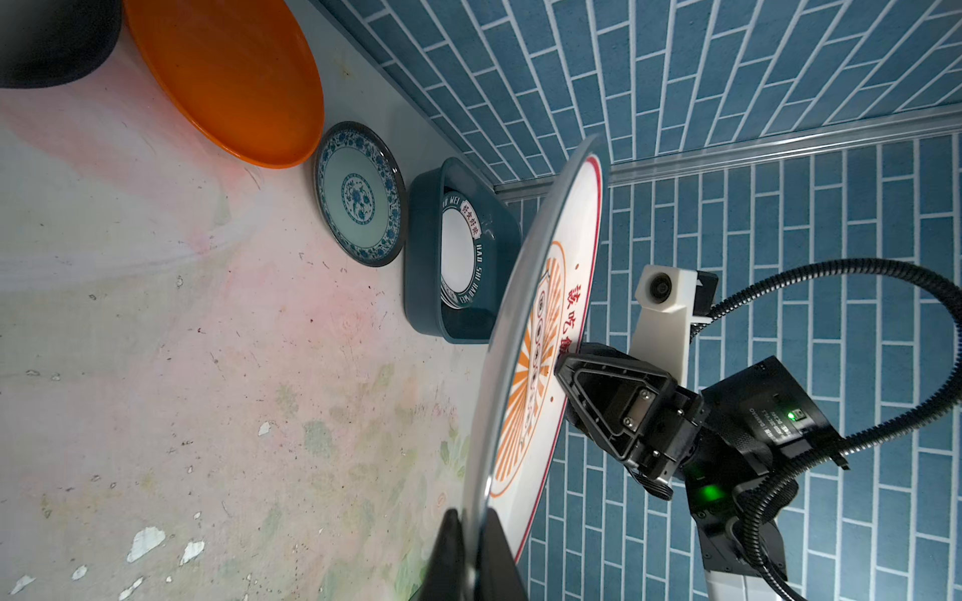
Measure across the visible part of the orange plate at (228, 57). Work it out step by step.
True span ≈ 13.4 cm
Edge pixels: (159, 84), (320, 84)
Span in the image = 320 - 159 = 161 px
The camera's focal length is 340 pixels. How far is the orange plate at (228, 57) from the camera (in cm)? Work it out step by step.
Distance = focal length · true span / span in the image = 340 · 13.4 / 161 = 28.3 cm
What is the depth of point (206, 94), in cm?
25.9
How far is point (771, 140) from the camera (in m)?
0.60
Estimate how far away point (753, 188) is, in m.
0.63
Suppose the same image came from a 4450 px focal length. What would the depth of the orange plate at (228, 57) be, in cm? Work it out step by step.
Distance = focal length · true span / span in the image = 4450 · 13.4 / 161 = 370.4 cm
